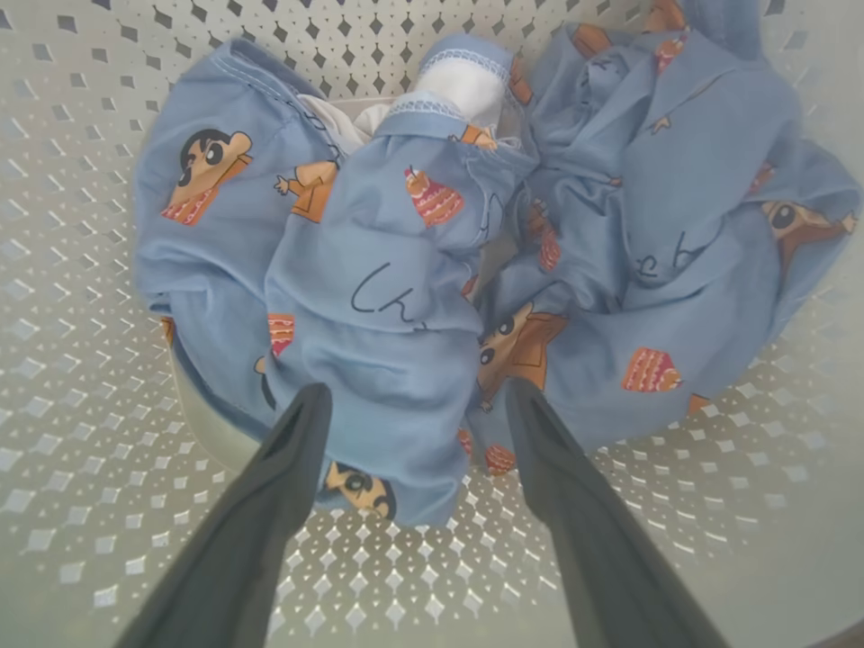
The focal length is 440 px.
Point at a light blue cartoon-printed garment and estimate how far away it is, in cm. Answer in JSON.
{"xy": [681, 223], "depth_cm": 12.4}
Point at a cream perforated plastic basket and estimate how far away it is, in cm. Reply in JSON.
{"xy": [49, 462], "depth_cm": 12.8}
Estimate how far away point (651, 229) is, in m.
0.130
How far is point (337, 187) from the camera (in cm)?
14.2
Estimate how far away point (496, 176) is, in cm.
15.1
